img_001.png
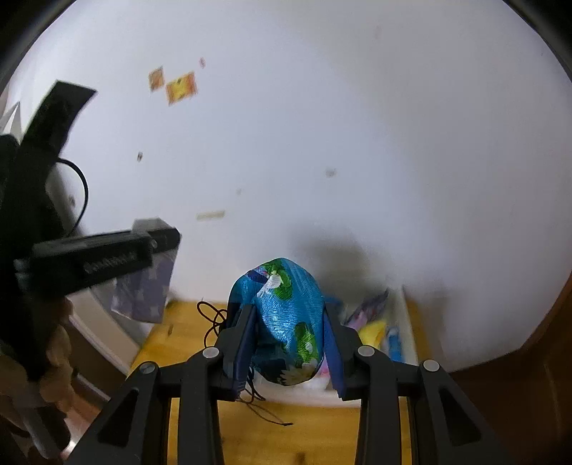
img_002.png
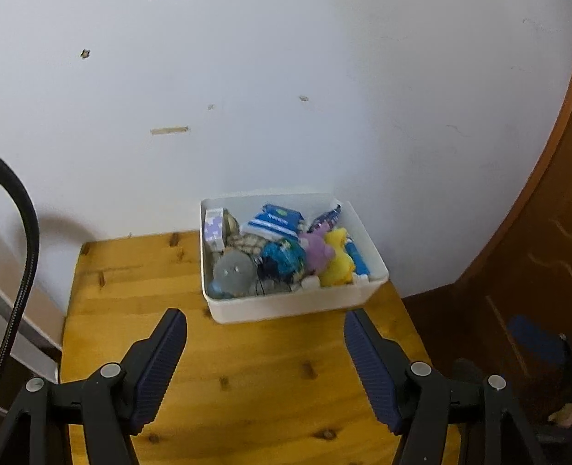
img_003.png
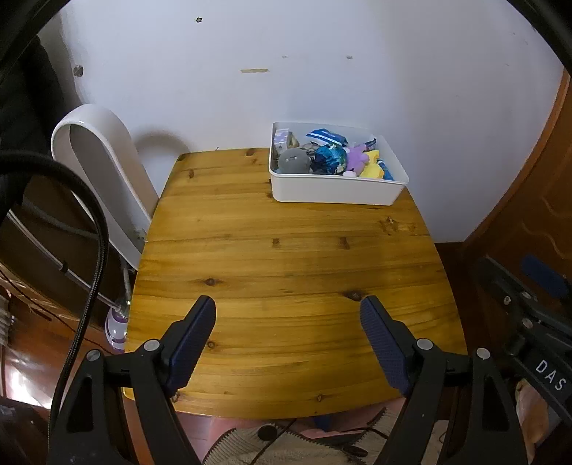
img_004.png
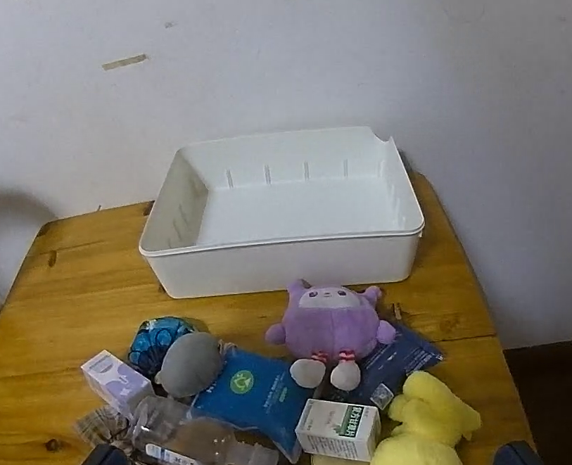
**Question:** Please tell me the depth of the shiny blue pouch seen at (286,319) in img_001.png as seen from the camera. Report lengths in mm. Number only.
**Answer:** 93

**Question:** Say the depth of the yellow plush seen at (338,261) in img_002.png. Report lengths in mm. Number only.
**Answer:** 424

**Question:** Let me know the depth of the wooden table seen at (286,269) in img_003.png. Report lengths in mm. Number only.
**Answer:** 352

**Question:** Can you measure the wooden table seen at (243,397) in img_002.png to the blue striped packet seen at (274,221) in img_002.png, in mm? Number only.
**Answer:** 259

